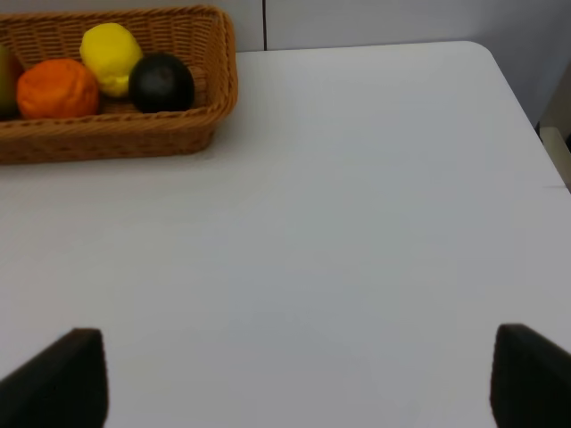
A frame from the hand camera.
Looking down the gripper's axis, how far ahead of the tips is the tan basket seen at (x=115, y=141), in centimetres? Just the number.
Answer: 38.8
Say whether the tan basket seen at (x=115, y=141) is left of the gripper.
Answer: Yep.
